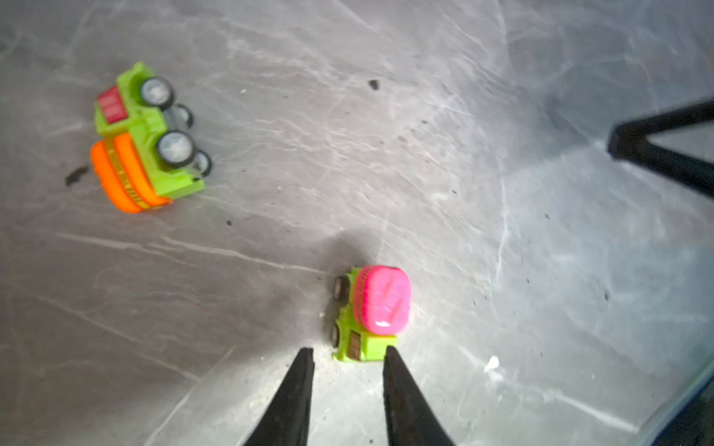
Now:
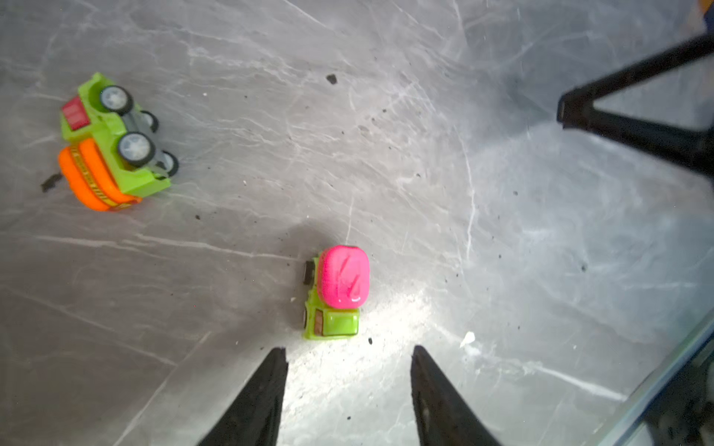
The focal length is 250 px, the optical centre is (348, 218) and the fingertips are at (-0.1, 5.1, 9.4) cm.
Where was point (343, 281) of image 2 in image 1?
[385, 306]
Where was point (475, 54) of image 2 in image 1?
[517, 69]
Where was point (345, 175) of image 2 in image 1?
[381, 187]
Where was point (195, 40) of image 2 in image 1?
[236, 31]
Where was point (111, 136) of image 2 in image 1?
[149, 133]
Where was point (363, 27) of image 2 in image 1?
[408, 32]
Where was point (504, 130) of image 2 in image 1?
[540, 151]
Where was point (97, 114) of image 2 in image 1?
[137, 108]
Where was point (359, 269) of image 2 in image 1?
[402, 293]
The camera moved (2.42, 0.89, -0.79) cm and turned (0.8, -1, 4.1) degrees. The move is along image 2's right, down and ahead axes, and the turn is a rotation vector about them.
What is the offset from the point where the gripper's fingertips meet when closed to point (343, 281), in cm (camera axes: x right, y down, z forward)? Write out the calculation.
Same point in image 1: (385, 306)
Lens distortion: small
Corrected for the turn = (385, 306) rotated by (-0.8, 1, -4.1) degrees = (396, 307)
Shift in x = 396 - 343 = 53 px
Pixels from centre = 396 - 348 = 48 px
Depth = (focal length * move right - pixels from centre * move ahead) / shift = (250 * 2.42 - 48 * (-0.79)) / 53 = (605 - (-37.92)) / 53 = 642.92 / 53 = 12.1 cm
Right of the camera: about -0.3 cm
Down from the camera: about 2.9 cm
Offset = (right, down, depth) - fingertips = (-0.3, 2.9, 12.1) - (-0.1, 5.1, 9.4) = (-0.2, -2.2, 2.7) cm
Between the fingers? no
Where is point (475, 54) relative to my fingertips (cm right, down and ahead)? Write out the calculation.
Same point in image 1: (517, 69)
Lens distortion: small
Corrected for the turn = (517, 69) rotated by (-0.8, 1, -4.1) degrees = (511, 60)
Shift in x = 511 - 475 = 36 px
Pixels from centre = 511 - 348 = 163 px
Depth = (focal length * move right - pixels from centre * move ahead) / shift = (250 * 2.42 - 163 * (-0.79)) / 36 = (605 - (-128.77)) / 36 = 733.77 / 36 = 20.4 cm
Right of the camera: about 10.4 cm
Down from the camera: about -12.6 cm
Offset = (right, down, depth) - fingertips = (10.4, -12.6, 20.4) - (-0.1, 5.1, 9.4) = (10.5, -17.7, 11.0) cm
Between the fingers? no
